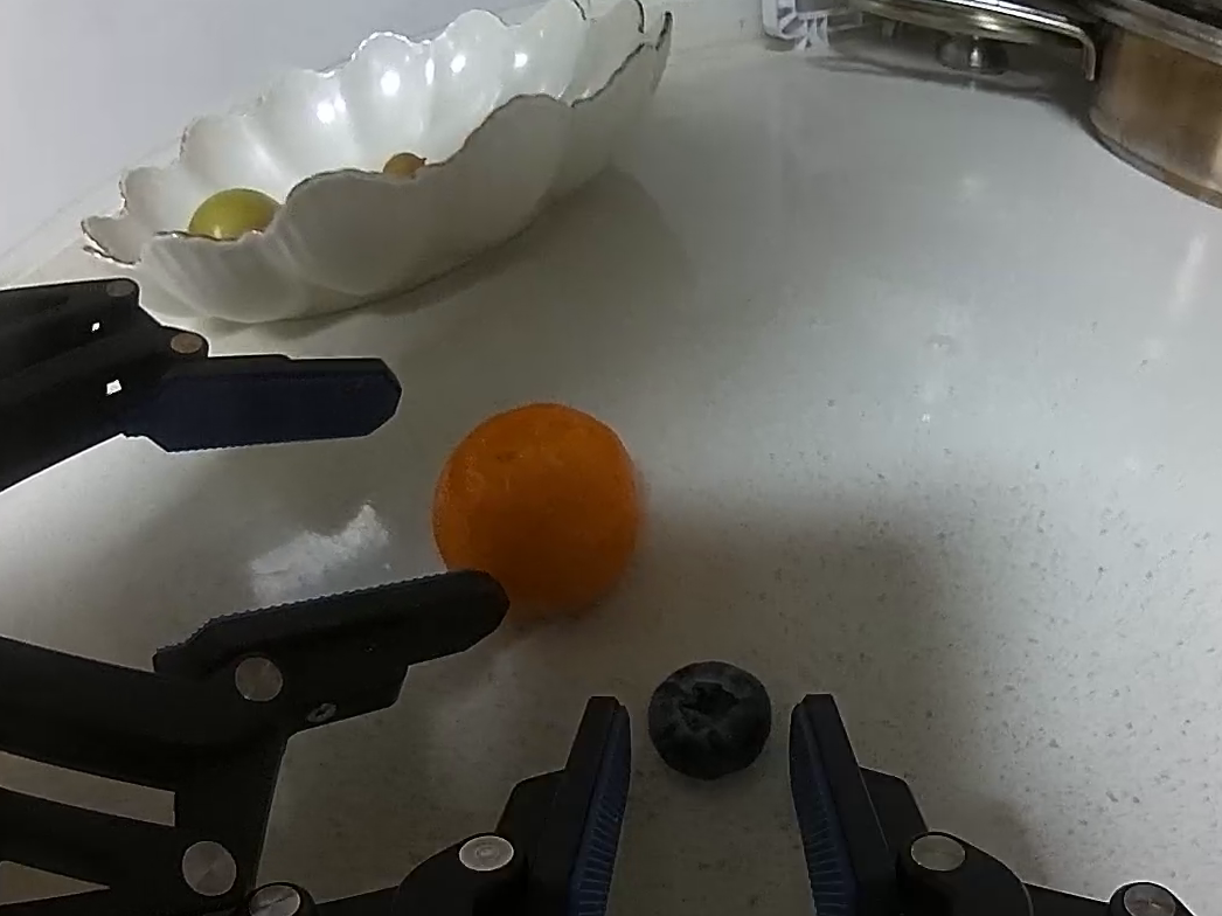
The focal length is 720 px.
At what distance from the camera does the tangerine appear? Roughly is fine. That's 14cm.
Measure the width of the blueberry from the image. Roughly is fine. Probably around 2cm.
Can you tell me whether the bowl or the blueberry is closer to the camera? Should be the blueberry.
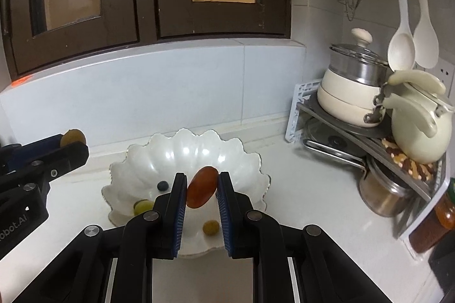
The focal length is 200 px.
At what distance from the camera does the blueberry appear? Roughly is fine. That's 36cm.
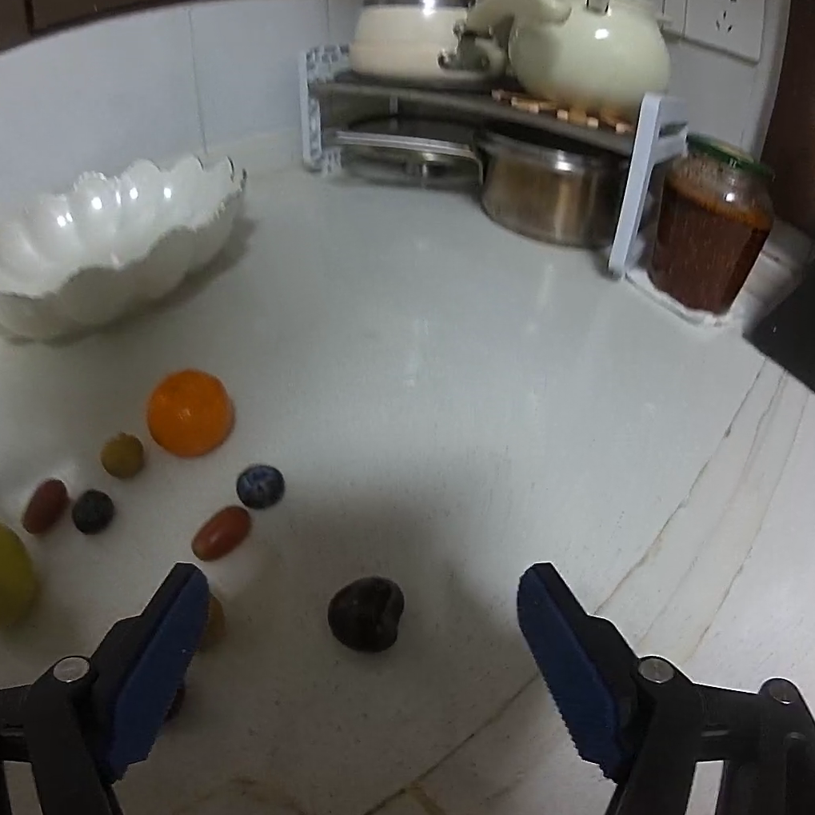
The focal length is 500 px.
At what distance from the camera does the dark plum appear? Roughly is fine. That's 17cm.
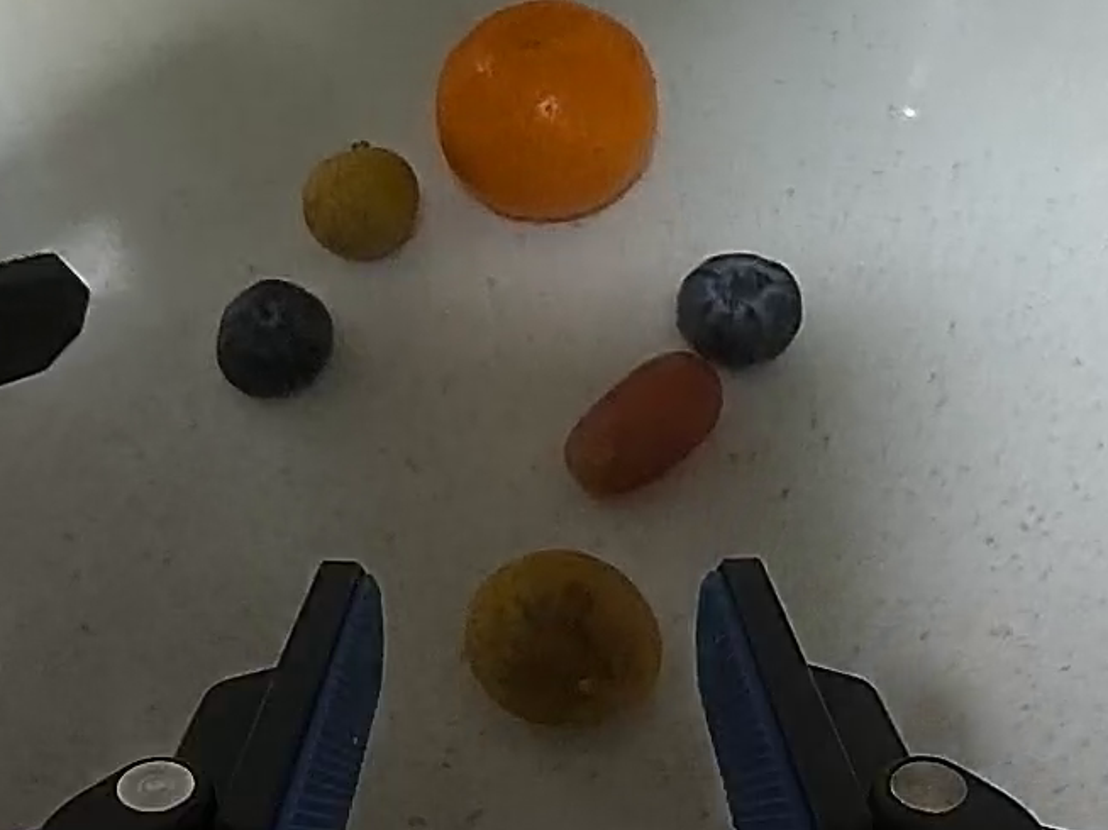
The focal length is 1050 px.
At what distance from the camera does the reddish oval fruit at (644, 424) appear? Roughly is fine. That's 17cm.
